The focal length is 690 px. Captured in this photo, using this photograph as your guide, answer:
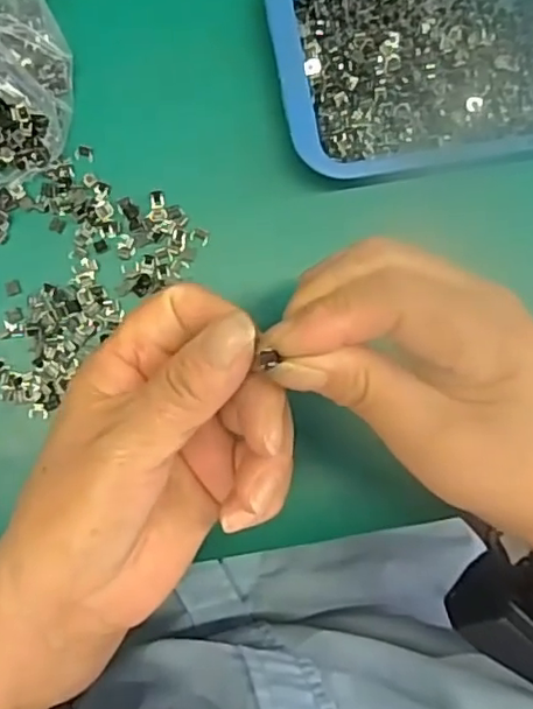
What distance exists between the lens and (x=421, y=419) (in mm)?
226

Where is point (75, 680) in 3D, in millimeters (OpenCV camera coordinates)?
(-69, 113, 251)

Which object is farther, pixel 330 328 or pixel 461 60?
pixel 461 60

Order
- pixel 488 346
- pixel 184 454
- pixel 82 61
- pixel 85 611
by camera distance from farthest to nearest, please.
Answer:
pixel 82 61 > pixel 184 454 > pixel 85 611 > pixel 488 346

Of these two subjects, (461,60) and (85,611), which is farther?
(461,60)

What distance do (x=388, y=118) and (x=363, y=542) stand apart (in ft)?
0.85

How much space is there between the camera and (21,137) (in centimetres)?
30.8

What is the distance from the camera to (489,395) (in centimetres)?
21.7

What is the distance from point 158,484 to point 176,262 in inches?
5.24

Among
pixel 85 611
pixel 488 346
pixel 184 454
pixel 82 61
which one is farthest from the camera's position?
pixel 82 61

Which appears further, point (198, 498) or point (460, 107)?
point (460, 107)

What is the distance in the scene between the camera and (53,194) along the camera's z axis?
318 mm

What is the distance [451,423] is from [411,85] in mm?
184

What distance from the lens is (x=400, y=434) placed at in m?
0.23

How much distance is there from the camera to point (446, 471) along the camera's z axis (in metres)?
0.24

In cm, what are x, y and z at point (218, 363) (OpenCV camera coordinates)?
(-1.5, 0.2, 21.3)

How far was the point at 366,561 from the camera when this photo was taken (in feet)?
1.45

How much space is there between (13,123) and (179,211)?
0.297 feet

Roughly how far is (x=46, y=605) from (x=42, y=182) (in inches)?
7.58

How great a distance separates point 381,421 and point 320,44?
0.20m

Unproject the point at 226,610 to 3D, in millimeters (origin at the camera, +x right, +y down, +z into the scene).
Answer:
(-24, 138, 399)

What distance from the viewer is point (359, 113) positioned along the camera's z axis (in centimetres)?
33.0

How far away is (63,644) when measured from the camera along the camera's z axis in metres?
0.24
